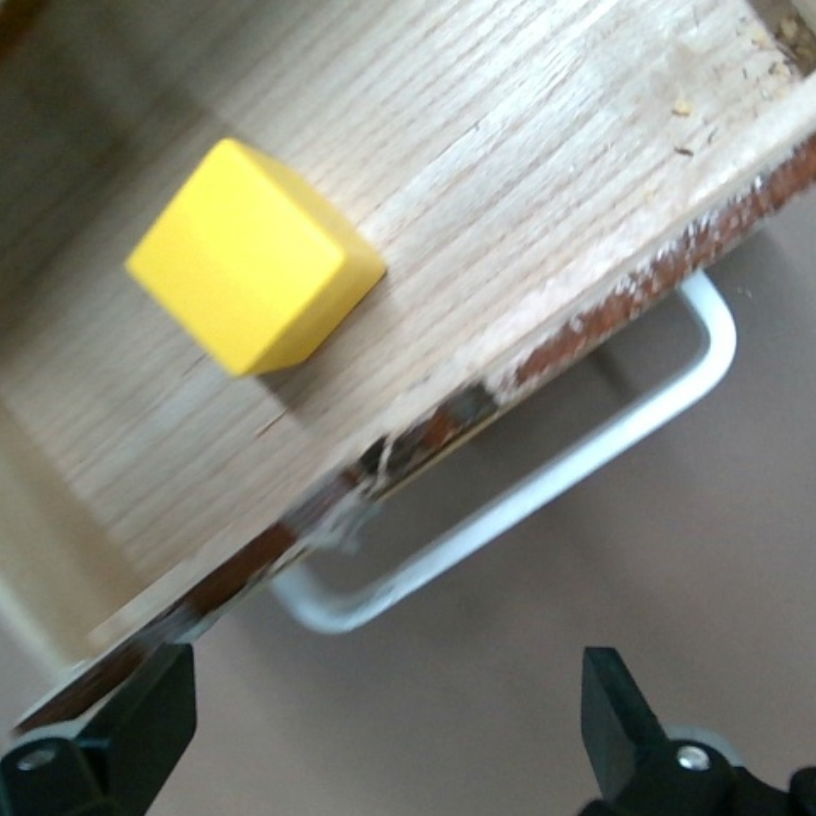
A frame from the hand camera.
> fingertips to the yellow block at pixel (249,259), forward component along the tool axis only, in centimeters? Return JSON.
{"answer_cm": 2.9}
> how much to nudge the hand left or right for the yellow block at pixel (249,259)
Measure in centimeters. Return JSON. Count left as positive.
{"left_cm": 4.1}
